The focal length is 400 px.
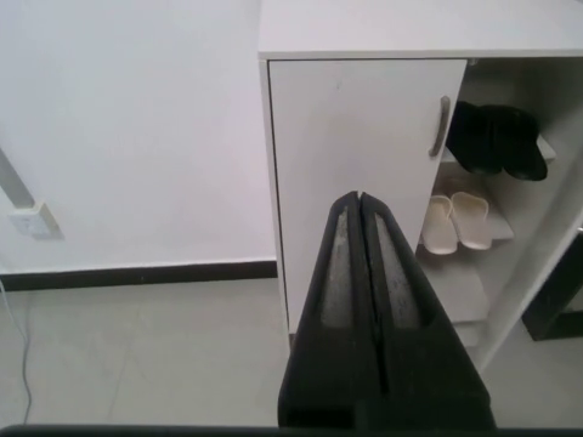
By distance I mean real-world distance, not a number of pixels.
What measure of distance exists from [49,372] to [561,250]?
43.02 inches

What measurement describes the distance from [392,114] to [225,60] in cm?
34.9

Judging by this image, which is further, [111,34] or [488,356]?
[488,356]

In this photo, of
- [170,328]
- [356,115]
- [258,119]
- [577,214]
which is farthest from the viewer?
[170,328]

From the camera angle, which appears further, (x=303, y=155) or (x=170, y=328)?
(x=170, y=328)

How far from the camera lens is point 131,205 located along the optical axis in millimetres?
916

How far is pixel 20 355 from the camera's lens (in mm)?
981

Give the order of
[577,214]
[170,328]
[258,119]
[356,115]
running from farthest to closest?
[170,328]
[258,119]
[577,214]
[356,115]

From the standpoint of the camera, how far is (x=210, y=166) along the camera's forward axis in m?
0.847

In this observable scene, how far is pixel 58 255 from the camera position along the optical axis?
101.8cm

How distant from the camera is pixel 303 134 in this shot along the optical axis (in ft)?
1.604

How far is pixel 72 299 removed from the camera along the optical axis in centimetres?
108.0

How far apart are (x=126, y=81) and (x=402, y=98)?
49.5 centimetres

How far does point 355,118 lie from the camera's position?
0.479 meters

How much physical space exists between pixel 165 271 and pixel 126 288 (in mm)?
124

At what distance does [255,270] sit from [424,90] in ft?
2.376

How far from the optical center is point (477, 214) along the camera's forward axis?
778mm

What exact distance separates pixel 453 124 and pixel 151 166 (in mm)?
591

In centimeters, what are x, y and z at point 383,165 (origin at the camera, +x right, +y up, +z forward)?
(12.5, 7.1, 53.1)

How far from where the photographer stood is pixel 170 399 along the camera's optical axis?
890 millimetres

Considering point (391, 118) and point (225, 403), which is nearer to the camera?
point (391, 118)

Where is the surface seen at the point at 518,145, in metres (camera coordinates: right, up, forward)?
(0.363, 0.118, 0.608)

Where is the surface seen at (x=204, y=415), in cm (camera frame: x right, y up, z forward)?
(-18.2, -41.9, 85.8)
